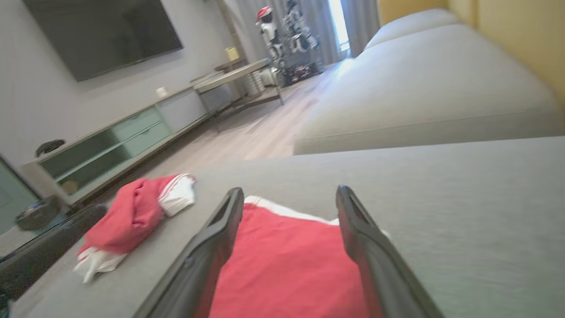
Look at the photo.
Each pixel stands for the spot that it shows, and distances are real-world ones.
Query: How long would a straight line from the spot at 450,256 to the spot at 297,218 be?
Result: 12.3 centimetres
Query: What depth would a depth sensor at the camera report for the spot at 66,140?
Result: 185.6 centimetres
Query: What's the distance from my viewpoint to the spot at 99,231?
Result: 33.7 centimetres
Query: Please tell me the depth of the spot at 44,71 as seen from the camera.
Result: 178.5 centimetres
